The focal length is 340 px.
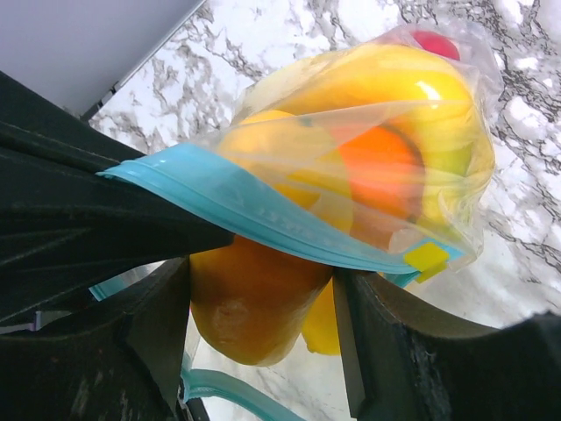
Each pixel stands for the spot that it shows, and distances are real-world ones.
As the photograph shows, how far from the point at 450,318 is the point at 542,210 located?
0.23 m

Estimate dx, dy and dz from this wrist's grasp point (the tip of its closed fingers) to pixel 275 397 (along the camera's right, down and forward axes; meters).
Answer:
(-0.001, 0.138, 0.143)

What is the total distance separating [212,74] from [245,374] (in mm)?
335

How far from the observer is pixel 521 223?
0.814 ft

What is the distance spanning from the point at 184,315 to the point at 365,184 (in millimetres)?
75

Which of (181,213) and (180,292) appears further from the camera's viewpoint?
(180,292)

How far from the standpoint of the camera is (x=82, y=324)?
0.07m

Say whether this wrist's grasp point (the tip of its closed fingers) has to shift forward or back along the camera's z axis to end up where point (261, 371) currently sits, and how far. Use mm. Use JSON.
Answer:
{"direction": "forward", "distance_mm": 152}

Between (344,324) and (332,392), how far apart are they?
0.19 m

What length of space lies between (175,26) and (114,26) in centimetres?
8.5

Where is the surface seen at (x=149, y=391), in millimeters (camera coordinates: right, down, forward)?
(-33, 44, 84)

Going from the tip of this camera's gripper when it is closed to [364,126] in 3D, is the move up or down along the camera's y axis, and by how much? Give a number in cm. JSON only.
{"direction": "up", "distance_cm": 5.1}

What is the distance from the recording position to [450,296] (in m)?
0.26

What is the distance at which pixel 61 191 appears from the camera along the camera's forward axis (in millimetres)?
65

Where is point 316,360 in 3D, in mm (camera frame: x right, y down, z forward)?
(28, 122, 285)

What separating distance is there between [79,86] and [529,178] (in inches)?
22.83

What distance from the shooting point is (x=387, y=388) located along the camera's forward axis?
0.232 ft

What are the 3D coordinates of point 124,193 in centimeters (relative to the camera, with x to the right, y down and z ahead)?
(-3.4, -0.4, 7.4)

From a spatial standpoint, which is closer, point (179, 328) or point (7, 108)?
point (7, 108)

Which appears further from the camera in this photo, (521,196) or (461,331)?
(521,196)

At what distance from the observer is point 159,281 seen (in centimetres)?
10.4

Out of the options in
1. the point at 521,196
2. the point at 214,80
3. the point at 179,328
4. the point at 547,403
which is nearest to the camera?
the point at 547,403

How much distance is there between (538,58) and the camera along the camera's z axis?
0.27 metres

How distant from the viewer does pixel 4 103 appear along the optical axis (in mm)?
62

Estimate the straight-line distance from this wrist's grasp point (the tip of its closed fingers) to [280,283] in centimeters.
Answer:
3.2

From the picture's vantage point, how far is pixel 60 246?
0.241 feet

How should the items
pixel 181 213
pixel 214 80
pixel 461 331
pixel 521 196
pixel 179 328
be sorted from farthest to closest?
pixel 214 80 → pixel 521 196 → pixel 179 328 → pixel 181 213 → pixel 461 331
